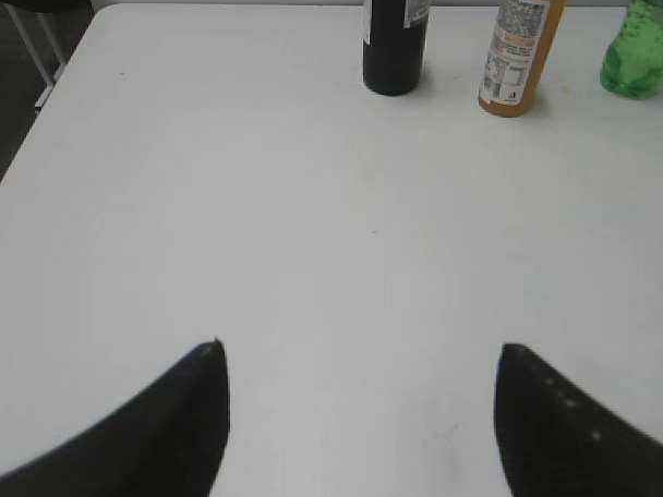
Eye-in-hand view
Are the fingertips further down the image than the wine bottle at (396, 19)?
yes

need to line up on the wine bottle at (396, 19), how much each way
right by 3.5 centimetres, up by 9.0 centimetres

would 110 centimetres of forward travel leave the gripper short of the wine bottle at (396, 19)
no

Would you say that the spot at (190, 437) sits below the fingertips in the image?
yes

